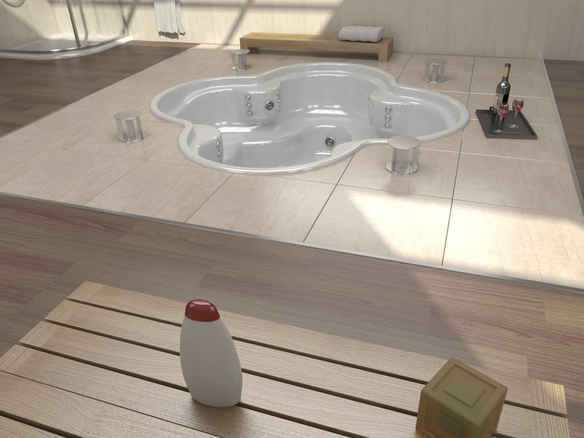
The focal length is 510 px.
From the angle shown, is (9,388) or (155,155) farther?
(155,155)

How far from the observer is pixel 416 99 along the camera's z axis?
338cm

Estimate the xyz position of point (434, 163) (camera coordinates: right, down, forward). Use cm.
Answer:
(68, -27, 242)

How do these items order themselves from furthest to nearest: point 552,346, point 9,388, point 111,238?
point 111,238, point 552,346, point 9,388

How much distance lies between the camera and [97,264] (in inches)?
70.9

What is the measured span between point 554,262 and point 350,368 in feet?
3.15

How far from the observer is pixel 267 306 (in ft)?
5.18

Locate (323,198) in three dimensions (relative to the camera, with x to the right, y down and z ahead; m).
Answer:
(0.13, -0.09, 2.16)

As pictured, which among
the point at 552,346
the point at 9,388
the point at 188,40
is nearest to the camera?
the point at 9,388

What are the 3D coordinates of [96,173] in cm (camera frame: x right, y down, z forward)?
(-94, -22, 245)

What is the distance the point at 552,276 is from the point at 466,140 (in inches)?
45.6

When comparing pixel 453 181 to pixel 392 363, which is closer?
pixel 392 363

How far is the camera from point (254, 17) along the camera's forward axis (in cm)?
458

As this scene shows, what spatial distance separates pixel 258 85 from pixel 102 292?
265 centimetres

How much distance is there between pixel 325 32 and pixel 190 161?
8.08 feet

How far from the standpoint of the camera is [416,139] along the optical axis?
7.70ft

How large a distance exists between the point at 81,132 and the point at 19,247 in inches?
47.7

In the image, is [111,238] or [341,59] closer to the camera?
[111,238]

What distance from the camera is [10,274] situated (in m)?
1.76

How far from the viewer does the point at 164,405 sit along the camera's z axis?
110 cm

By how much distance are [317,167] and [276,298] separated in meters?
0.96

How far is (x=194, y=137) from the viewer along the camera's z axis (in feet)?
9.56

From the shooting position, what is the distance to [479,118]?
9.45 feet
